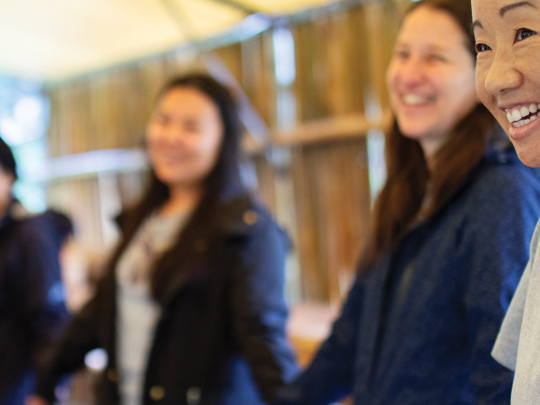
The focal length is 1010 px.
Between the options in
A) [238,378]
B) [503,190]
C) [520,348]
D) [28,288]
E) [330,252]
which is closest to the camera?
[520,348]

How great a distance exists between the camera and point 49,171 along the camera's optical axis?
829cm

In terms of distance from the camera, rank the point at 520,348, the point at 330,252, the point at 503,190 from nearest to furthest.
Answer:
the point at 520,348 → the point at 503,190 → the point at 330,252

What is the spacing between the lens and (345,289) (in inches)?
203

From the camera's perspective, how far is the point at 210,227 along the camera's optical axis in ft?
9.02

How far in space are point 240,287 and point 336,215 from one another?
2.59 metres

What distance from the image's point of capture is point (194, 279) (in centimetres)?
267

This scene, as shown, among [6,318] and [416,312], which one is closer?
[416,312]

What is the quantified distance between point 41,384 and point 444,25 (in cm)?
179

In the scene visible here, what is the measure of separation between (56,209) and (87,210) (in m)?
3.73

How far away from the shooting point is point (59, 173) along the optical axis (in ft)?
26.6

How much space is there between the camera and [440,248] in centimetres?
184

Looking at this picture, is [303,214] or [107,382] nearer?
[107,382]

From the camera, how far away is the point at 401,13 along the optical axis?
479 cm

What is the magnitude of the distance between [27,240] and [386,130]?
170 centimetres

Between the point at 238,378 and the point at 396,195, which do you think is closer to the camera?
the point at 396,195

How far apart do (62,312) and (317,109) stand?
2.27 m

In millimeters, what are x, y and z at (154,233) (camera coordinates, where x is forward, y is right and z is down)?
(2918, -335, 91)

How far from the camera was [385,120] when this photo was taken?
478cm

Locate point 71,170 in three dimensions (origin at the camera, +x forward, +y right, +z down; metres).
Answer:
(7.91, -1.58, -0.26)

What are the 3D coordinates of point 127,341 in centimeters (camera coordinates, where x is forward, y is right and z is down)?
(285, -41, 40)

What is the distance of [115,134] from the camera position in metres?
7.36

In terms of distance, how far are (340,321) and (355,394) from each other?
26cm
